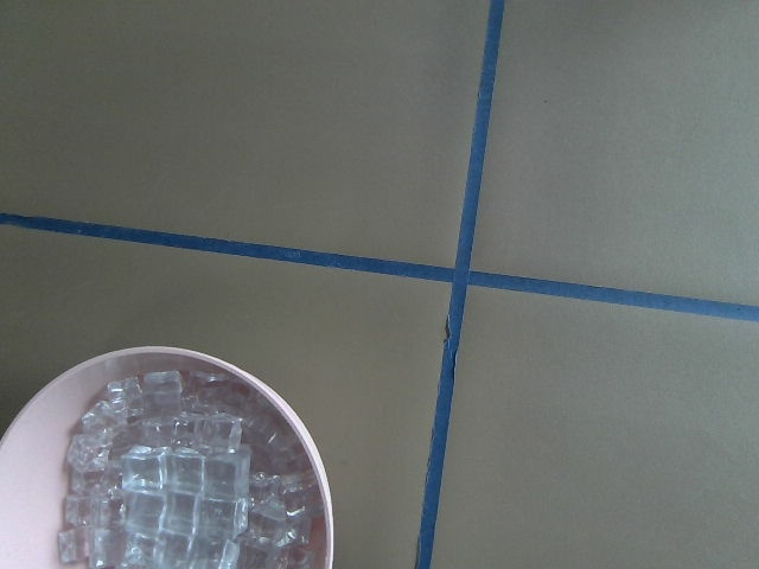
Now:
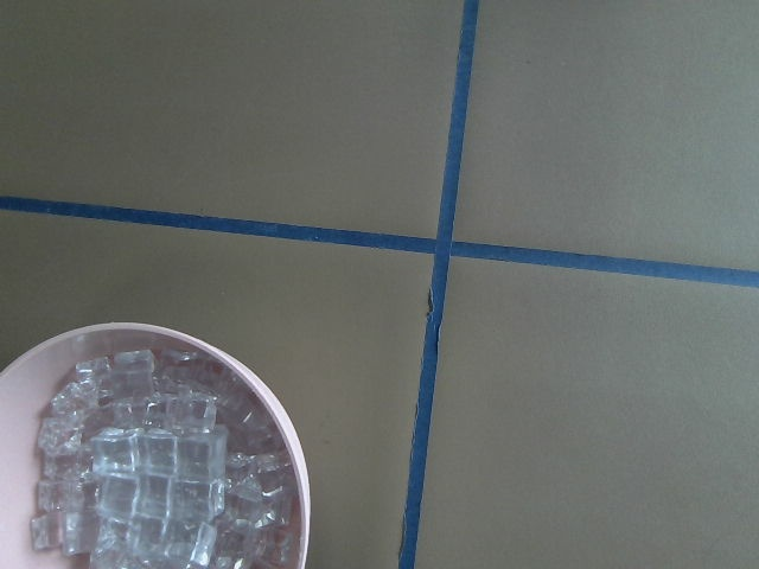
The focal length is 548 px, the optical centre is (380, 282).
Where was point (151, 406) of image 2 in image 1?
[178, 425]
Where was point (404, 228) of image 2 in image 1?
[424, 257]
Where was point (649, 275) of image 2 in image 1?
[659, 308]
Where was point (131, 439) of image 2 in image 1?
[159, 457]
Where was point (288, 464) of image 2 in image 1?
[312, 485]
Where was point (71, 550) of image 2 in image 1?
[98, 564]
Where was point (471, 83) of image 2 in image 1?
[490, 120]
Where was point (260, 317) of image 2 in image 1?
[282, 339]
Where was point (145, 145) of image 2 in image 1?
[175, 170]
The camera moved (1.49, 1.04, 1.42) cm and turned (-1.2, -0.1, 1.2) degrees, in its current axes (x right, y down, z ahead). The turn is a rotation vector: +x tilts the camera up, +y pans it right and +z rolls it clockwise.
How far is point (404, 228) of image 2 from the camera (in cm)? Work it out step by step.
Match in image 1: (424, 257)
Lens distortion: small
Corrected for the turn = (424, 257) rotated by (1.2, 0.1, -1.2) degrees = (424, 245)
Shift in x = 424 - 404 = 20 px
Pixels from centre = 424 - 380 = 44 px
Depth = (focal length · move right - pixels from centre · move ahead) / shift = (548 · 1.49 - 44 · 1.42) / 20 = (816.52 - 62.48) / 20 = 754.04 / 20 = 37.7 cm
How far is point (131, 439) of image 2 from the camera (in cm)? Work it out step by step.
Match in image 1: (159, 457)
Lens distortion: small
Corrected for the turn = (159, 457) rotated by (1.2, 0.1, -1.2) degrees = (165, 449)
Shift in x = 165 - 131 = 34 px
Pixels from centre = 165 - 380 = -215 px
Depth = (focal length · move right - pixels from centre · move ahead) / shift = (548 · 1.49 - (-215) · 1.42) / 34 = (816.52 - (-305.3)) / 34 = 1121.82 / 34 = 33.0 cm
